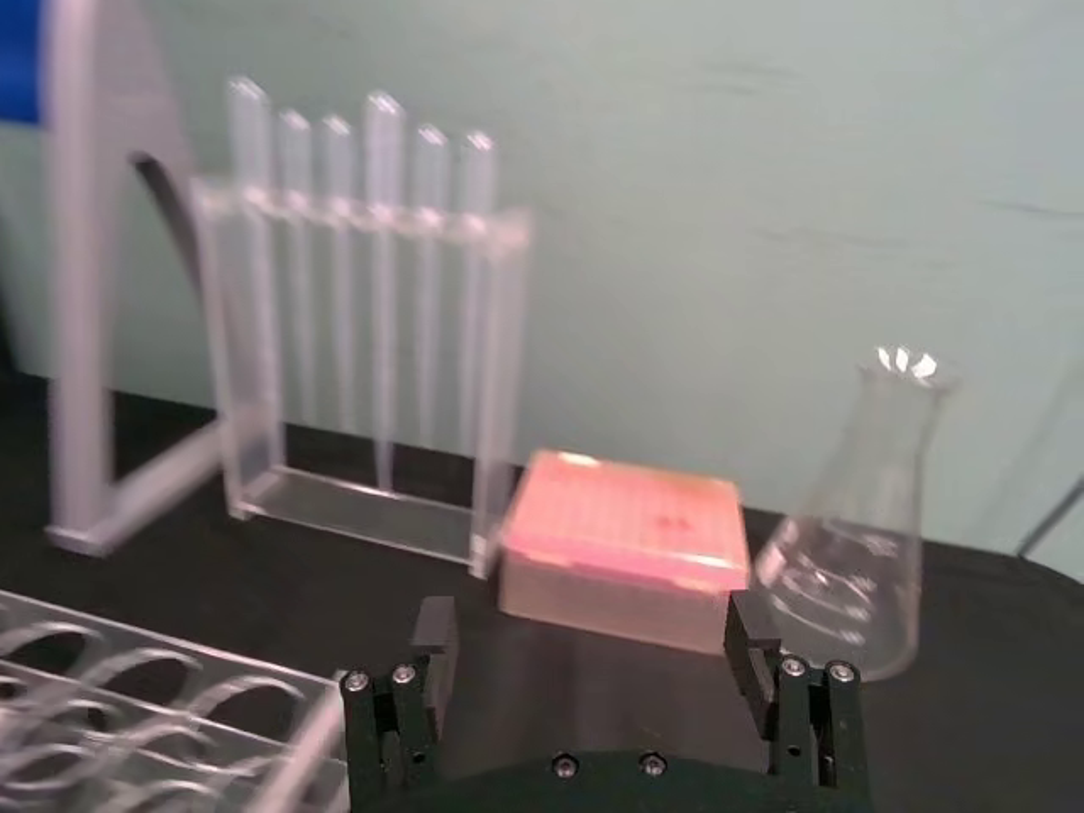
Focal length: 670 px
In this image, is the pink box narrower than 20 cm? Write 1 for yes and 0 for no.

1

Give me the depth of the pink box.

about 31.2 cm

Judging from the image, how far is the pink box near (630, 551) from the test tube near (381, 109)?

about 22.8 cm

